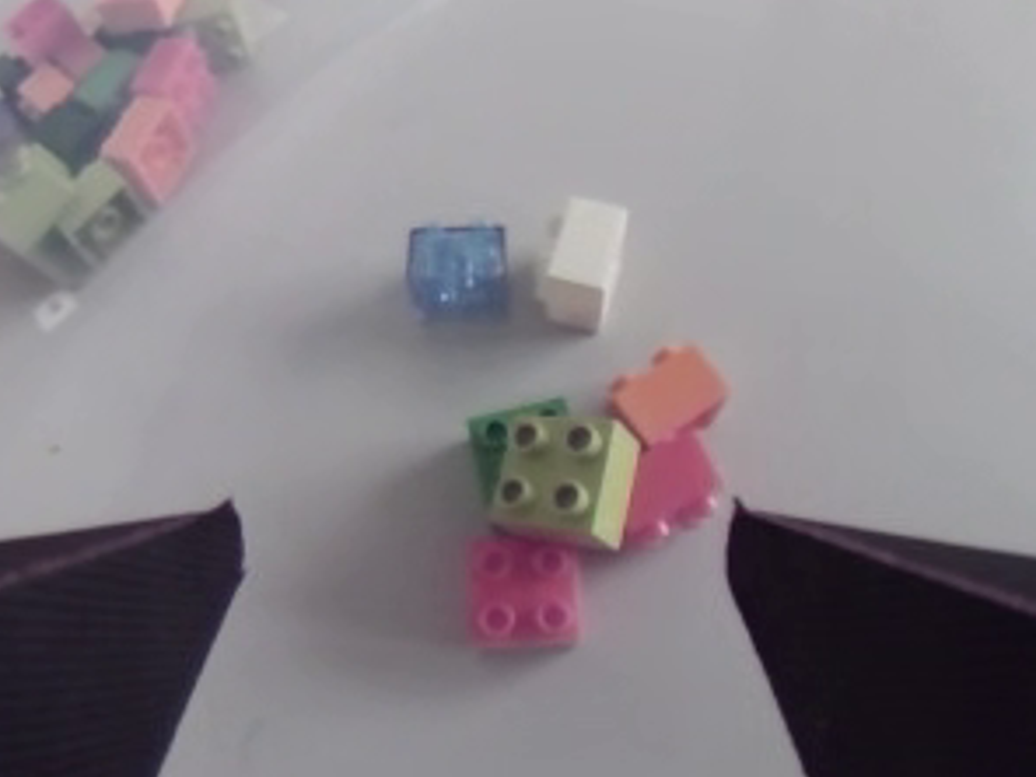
Q: The translucent blue brick seen at (456, 257) is the destination. Which way should the orange brick seen at (666, 400) be pushed: left or right?
A: left
Q: I'm curious, is the translucent blue brick seen at (456, 257) wider than 0.5 inches? (Y/N)
A: Y
Q: Taking the translucent blue brick seen at (456, 257) as the starting point, is the lime-green brick seen at (572, 453) up or down in the frame?
A: down
Q: Image-space vertical direction needed to move the orange brick seen at (666, 400) onto the translucent blue brick seen at (456, 257): up or down?
A: up
Q: if the fingers only open to 2 inches, is the lime-green brick seen at (572, 453) narrow enough for them? (Y/N)
A: Y
